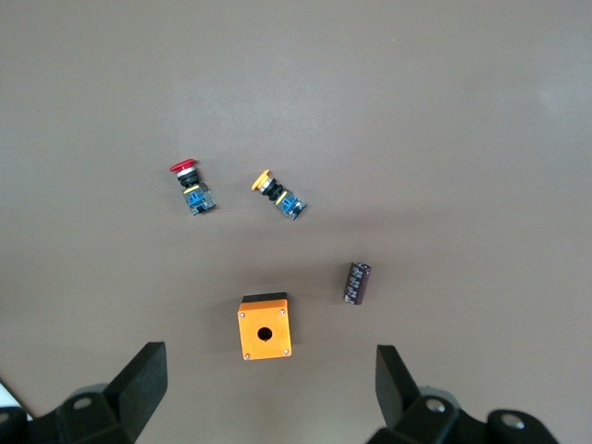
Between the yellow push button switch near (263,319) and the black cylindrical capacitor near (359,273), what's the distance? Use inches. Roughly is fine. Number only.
6

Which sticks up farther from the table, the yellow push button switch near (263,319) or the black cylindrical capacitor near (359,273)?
yellow push button switch

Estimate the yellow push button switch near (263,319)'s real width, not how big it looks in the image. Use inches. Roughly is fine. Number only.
3

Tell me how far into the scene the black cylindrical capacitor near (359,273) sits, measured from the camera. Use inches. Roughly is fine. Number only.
22

